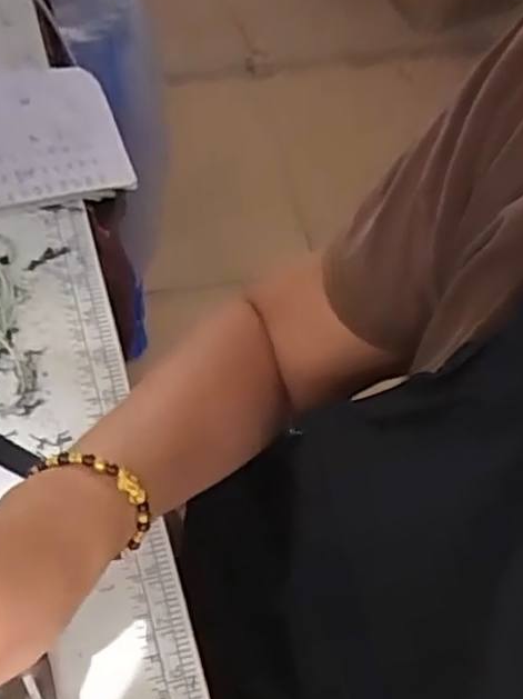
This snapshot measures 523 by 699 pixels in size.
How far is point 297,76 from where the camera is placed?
1.581 m

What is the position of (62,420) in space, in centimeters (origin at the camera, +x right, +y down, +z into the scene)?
(-10.6, 3.9, 38.6)

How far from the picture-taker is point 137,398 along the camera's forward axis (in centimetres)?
34.0

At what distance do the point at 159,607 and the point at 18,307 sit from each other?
0.189m

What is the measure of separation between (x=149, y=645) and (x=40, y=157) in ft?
0.973

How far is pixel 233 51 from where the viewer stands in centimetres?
158.2

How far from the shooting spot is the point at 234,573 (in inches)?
16.02

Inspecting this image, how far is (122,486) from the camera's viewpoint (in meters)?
0.270

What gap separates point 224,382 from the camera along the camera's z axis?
1.182 feet

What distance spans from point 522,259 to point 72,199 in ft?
0.958

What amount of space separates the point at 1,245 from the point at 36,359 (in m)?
0.080

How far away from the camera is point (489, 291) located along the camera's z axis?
0.861 feet

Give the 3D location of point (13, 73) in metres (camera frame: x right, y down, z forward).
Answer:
(-0.158, -0.167, 0.505)

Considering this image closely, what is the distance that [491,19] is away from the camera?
5.360 feet

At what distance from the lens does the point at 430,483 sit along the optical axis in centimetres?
25.1

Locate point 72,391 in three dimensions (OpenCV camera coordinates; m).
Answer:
(-0.102, 0.024, 0.397)

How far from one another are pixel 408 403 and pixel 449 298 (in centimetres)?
4.2
